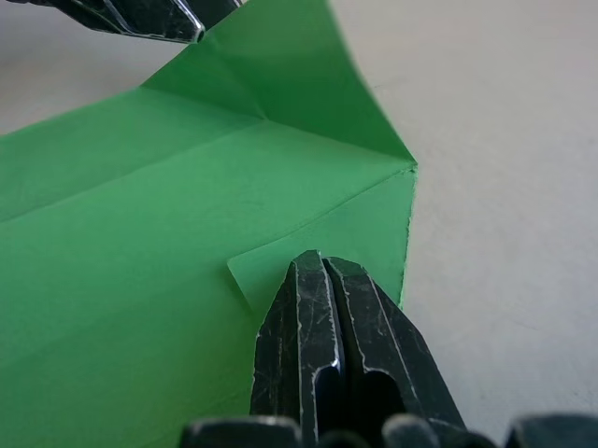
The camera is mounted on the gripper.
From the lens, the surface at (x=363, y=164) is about 12.9 cm away.
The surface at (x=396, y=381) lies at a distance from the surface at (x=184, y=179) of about 10.1 cm.
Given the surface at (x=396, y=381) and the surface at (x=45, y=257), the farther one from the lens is the surface at (x=45, y=257).
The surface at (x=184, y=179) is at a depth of 13.0 cm.
